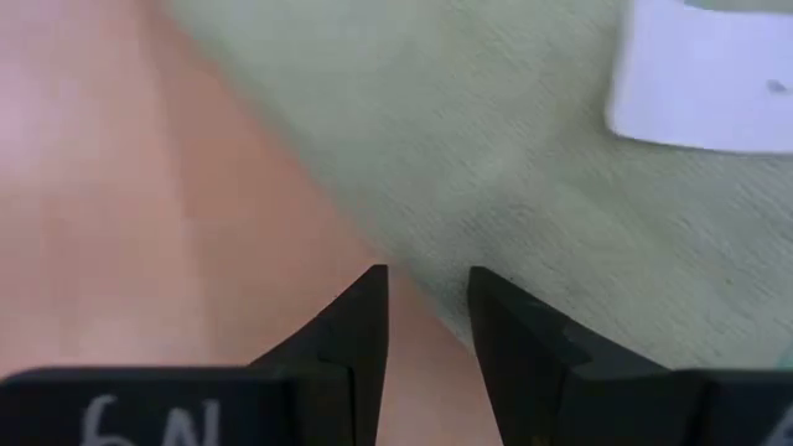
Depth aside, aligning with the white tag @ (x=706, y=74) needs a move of 7.3 cm right and 5.6 cm up.
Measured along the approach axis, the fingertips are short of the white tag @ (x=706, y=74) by 1.8 cm.
